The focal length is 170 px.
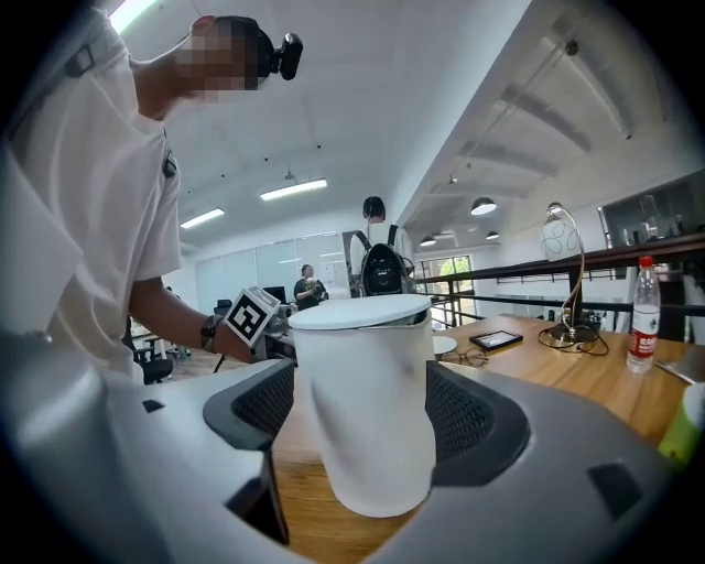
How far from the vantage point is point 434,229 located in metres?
5.579

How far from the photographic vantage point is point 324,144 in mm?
2650

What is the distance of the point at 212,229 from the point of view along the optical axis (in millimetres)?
3894

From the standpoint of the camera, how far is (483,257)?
21.845 ft

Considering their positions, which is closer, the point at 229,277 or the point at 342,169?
the point at 342,169

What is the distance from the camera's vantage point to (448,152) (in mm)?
1252

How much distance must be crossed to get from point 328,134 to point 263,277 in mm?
3445

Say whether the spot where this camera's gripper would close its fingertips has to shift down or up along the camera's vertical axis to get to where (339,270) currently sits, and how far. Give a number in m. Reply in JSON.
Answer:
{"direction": "up", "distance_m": 0.319}

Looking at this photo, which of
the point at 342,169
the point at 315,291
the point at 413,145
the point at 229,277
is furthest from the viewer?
the point at 229,277

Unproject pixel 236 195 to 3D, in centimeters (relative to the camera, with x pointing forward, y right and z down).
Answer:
(338.7, -291.0, -215.4)

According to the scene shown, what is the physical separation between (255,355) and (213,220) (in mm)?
5628

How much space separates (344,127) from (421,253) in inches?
208.62

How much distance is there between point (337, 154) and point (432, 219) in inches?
162.23

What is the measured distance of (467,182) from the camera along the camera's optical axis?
12.358 feet

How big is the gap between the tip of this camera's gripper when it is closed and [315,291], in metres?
2.923

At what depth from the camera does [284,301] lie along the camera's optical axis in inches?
116.50

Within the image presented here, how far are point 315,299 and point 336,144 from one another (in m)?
3.013

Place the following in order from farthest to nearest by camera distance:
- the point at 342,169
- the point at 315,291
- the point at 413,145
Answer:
1. the point at 342,169
2. the point at 315,291
3. the point at 413,145

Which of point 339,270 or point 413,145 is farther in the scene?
point 339,270

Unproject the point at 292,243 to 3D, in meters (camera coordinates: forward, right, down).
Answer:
(3.915, -1.489, -0.930)

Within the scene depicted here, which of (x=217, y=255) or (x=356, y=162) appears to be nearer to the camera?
(x=356, y=162)

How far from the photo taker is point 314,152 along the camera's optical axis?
2.798 m

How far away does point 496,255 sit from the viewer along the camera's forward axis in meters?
6.443

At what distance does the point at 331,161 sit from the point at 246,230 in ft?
9.163

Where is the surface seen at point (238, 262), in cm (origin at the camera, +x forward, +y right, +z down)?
(389.3, -302.7, -50.4)

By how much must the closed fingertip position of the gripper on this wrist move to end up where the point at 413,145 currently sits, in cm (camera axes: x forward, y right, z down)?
(158.9, 77.4, -177.3)

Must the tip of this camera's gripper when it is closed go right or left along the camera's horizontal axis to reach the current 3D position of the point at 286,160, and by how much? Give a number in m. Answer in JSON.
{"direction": "left", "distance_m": 1.341}
